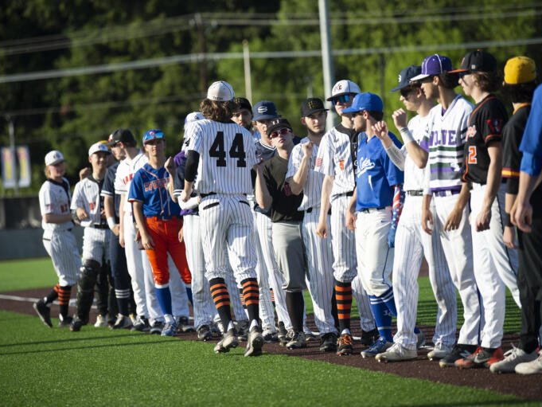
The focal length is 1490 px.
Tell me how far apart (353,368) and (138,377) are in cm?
194

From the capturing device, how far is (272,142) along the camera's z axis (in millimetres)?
16594

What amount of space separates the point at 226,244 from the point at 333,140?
1450 millimetres

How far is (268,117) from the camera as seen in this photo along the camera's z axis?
52.8ft

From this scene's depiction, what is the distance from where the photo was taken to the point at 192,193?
589 inches

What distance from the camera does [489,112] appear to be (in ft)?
35.8

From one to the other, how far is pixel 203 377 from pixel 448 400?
10.6 ft

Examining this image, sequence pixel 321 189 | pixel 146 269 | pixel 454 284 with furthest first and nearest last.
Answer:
pixel 146 269, pixel 321 189, pixel 454 284

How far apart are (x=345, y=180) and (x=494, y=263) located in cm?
328

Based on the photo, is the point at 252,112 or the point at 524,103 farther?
the point at 252,112

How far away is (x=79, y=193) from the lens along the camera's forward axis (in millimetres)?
21154

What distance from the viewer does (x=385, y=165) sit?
13429mm

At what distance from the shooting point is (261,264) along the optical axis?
16.9 meters

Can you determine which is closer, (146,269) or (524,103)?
(524,103)

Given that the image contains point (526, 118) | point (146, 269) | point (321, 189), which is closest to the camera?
point (526, 118)

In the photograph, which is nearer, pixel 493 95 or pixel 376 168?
pixel 493 95

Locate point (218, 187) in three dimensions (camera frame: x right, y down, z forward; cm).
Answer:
(-50, -15, 1418)

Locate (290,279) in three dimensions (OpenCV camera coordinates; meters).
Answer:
(0.19, 0.76, 14.86)

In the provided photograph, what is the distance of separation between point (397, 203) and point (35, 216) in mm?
58537

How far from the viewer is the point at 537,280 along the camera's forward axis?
10309 millimetres

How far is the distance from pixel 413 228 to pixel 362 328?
2943 mm

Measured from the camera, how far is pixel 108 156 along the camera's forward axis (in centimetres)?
2173

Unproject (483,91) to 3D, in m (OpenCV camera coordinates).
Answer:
(1.61, -0.85, 11.32)
